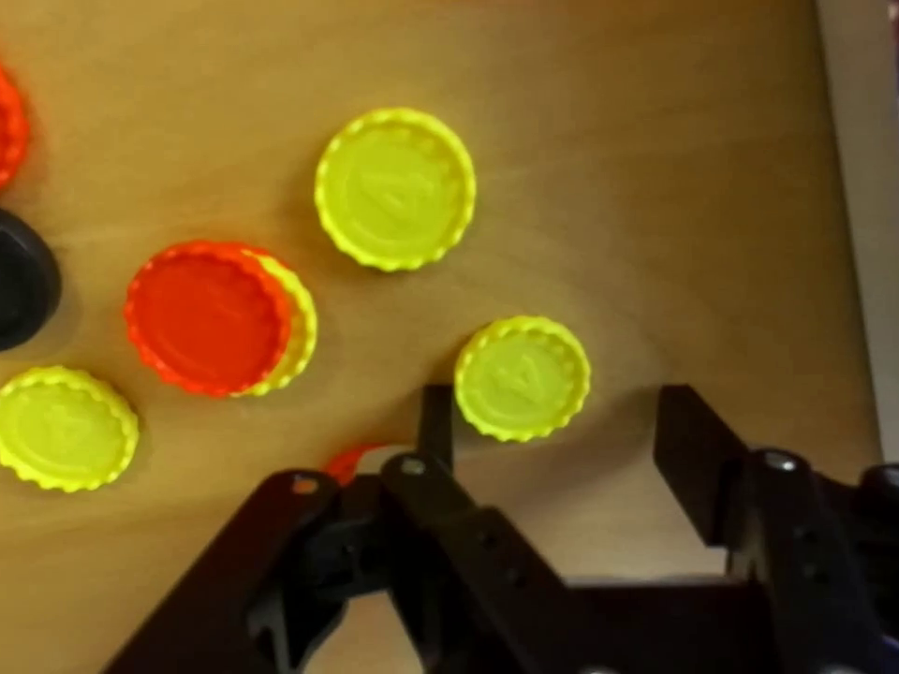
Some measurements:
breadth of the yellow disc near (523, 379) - 0.032 m
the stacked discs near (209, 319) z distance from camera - 0.137 m
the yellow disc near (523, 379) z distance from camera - 0.160 m
